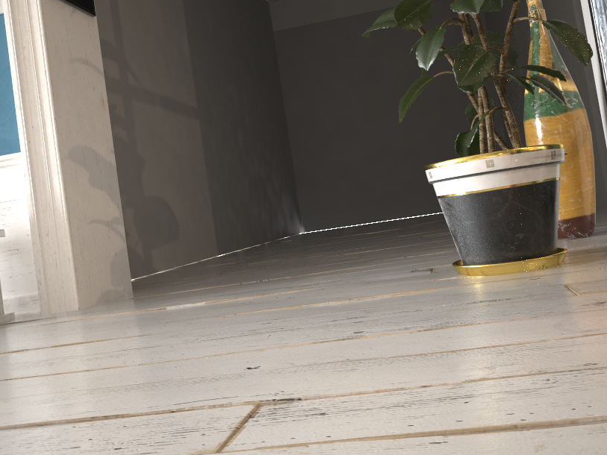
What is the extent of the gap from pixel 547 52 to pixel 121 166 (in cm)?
249

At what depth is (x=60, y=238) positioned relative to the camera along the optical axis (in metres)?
2.41

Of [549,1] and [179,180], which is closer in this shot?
[549,1]

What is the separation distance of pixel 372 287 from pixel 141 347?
64 cm

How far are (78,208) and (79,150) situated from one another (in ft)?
0.76

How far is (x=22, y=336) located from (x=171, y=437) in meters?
1.29

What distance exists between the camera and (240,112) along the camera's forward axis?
6.37 metres

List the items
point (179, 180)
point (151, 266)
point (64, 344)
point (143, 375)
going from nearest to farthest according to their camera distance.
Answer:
point (143, 375)
point (64, 344)
point (151, 266)
point (179, 180)

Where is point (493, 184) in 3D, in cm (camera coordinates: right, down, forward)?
(45, -10, 157)

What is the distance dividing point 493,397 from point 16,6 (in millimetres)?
2334

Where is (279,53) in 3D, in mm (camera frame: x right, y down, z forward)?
(-309, -2239, 8348)

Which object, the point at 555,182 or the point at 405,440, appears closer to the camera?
the point at 405,440

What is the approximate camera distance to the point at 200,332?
144cm

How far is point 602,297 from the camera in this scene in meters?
1.12

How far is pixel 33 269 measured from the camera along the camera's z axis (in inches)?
97.0

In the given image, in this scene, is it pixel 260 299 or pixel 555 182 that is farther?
pixel 260 299

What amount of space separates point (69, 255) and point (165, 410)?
5.62 feet

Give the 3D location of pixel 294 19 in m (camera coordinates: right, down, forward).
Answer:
(-0.12, -2.67, 8.29)

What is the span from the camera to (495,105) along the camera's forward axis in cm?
784

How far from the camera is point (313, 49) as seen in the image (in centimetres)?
826

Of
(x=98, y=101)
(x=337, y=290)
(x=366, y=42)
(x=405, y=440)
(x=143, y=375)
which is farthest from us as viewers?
(x=366, y=42)

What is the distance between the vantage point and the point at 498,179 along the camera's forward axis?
156 cm

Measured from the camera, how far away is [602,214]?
3.20m
